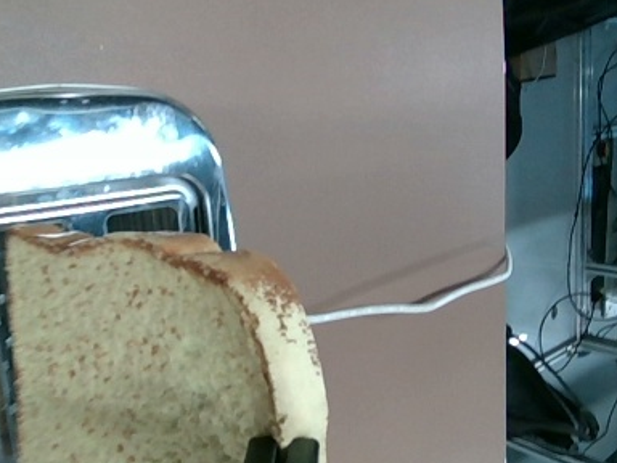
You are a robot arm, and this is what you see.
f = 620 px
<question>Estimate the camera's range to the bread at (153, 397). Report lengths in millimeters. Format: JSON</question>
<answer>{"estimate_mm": 183}</answer>
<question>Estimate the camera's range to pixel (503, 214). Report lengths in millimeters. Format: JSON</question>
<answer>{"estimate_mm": 756}</answer>
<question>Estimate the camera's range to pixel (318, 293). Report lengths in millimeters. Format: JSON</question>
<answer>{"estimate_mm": 592}</answer>
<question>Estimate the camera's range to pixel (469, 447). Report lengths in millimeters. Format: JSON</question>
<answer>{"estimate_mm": 764}</answer>
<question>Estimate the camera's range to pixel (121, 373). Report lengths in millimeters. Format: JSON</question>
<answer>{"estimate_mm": 188}</answer>
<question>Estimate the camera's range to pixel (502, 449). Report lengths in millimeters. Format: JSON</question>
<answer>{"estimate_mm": 807}</answer>
